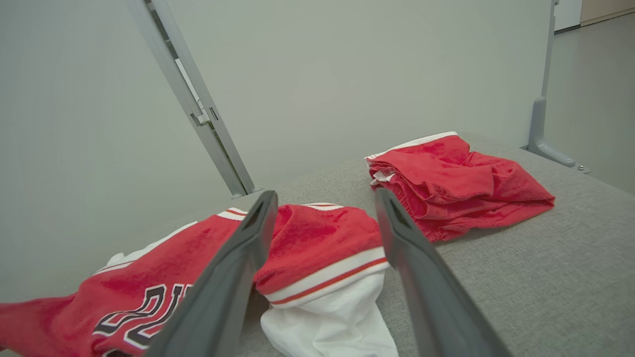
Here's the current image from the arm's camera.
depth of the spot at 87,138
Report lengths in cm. ~63.4 cm
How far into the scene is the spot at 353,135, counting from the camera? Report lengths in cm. ~72.3 cm
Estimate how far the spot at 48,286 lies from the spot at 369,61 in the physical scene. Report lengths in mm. ~794 mm
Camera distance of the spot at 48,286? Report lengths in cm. ~37.2 cm
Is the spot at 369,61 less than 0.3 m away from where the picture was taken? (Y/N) N
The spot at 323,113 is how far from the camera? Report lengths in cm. ~68.5 cm
